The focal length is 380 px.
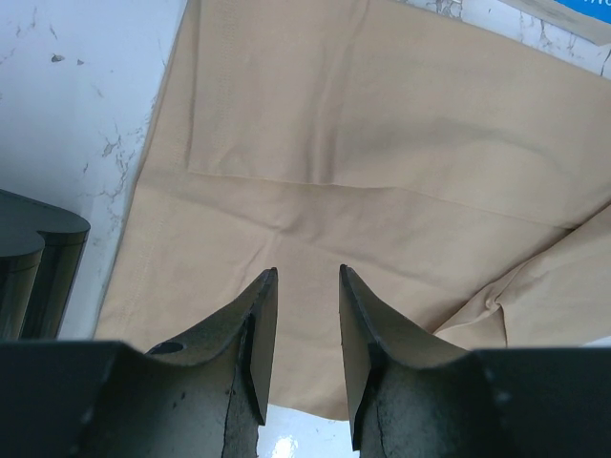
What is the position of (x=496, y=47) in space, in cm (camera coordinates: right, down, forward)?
(15.1, -14.9, 30.0)

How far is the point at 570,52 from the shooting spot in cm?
31.2

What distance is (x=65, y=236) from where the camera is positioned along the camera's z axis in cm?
22.9

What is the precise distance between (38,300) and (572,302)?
43.6 cm

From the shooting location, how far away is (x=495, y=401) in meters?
0.03

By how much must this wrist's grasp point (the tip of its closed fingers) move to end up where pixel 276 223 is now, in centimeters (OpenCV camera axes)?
(-2.6, -2.4, 14.9)

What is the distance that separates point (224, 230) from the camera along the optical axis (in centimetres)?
29.3

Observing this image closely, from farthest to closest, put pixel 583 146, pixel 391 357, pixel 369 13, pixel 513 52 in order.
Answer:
1. pixel 583 146
2. pixel 513 52
3. pixel 369 13
4. pixel 391 357

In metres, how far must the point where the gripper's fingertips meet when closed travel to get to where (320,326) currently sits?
0.18

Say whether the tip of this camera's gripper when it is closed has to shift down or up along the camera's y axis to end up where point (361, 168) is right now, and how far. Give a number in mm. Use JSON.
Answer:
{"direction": "up", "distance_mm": 68}

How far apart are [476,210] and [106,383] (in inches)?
13.03

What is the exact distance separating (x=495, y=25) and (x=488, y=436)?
34.9cm

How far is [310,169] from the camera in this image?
0.29m

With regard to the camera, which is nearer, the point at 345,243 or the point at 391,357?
the point at 391,357

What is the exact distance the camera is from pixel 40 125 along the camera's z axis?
260mm

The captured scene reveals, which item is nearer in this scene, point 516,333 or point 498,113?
point 498,113

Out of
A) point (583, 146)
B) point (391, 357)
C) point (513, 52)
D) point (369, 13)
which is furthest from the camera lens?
point (583, 146)

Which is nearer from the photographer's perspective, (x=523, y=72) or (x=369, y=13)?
(x=369, y=13)

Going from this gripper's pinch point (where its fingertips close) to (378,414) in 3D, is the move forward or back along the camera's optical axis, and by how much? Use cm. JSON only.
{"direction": "back", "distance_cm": 8.0}

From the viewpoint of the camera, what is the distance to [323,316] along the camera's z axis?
0.32 metres

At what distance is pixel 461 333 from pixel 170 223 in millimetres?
269

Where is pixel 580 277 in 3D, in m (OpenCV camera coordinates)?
(0.252, 0.044, 0.346)

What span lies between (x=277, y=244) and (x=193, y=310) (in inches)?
3.38

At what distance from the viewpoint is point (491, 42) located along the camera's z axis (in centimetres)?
29.9

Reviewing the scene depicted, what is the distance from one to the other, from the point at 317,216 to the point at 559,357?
270mm

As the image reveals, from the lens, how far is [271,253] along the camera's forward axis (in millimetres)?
302

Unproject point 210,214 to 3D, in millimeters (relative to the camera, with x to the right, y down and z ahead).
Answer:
(-78, -12, 289)
